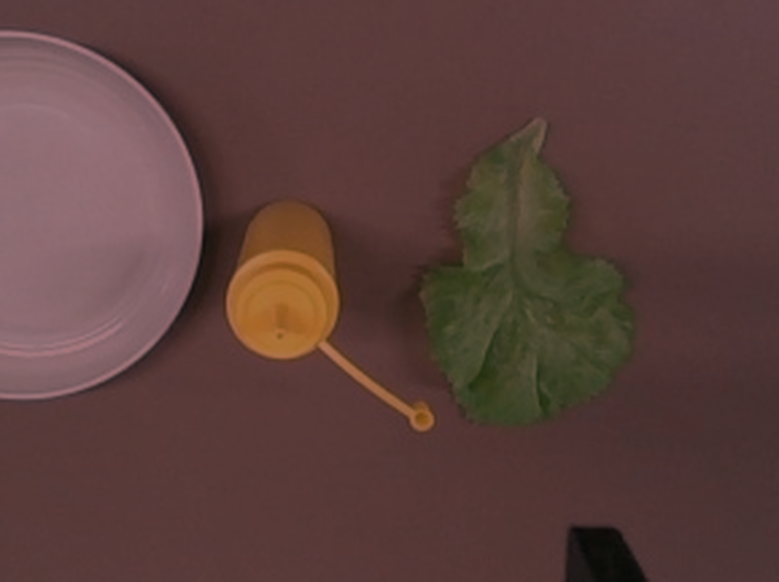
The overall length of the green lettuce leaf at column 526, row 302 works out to 140 millimeters.
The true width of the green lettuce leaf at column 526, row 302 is 92 millimeters.
